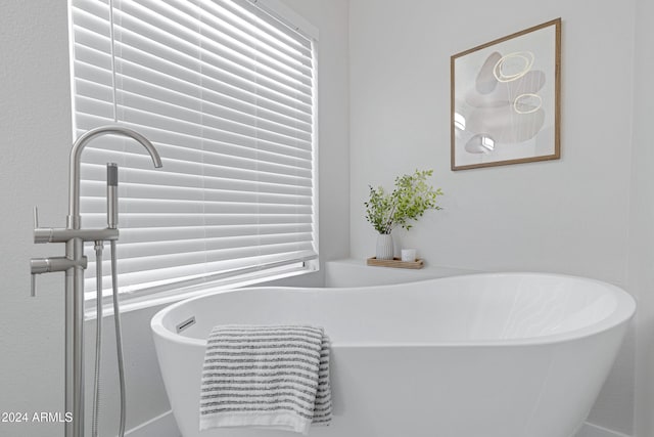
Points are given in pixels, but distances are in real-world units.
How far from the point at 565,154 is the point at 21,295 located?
223 centimetres

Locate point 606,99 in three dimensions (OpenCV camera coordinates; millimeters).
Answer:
(1269, -538, 1557)

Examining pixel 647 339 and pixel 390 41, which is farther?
pixel 390 41

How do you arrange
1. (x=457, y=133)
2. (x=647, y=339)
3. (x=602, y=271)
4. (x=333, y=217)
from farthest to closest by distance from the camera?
(x=333, y=217)
(x=457, y=133)
(x=602, y=271)
(x=647, y=339)

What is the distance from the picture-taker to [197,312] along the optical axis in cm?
141

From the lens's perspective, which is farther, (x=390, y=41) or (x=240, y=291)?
(x=390, y=41)

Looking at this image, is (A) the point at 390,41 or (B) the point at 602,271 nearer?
(B) the point at 602,271

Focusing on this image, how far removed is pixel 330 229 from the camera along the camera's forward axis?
94.9 inches

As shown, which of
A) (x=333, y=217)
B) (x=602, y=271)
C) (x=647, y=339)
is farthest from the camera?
(x=333, y=217)

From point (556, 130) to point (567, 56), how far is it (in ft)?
1.16

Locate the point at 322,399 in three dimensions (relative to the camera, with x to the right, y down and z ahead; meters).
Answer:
(-0.01, 0.47, 0.89)

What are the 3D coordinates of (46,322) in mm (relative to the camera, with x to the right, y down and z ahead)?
(-869, 323, 1062)

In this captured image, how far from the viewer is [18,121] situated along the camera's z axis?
1.01 metres

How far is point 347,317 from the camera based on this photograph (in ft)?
5.78

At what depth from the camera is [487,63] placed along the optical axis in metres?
1.89

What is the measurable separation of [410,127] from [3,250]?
6.79 feet

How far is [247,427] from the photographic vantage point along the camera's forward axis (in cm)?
92

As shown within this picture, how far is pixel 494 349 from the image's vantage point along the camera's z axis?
34.7 inches

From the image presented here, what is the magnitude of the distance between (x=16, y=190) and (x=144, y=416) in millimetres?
942

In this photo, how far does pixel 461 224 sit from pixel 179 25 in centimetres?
179

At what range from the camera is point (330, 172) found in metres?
2.41

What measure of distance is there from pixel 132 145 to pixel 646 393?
2241 millimetres

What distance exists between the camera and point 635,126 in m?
1.47
